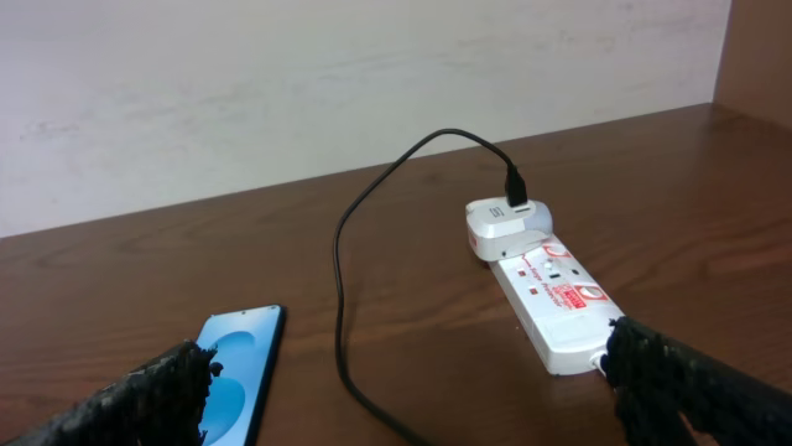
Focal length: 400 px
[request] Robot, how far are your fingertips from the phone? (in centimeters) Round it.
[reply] 28
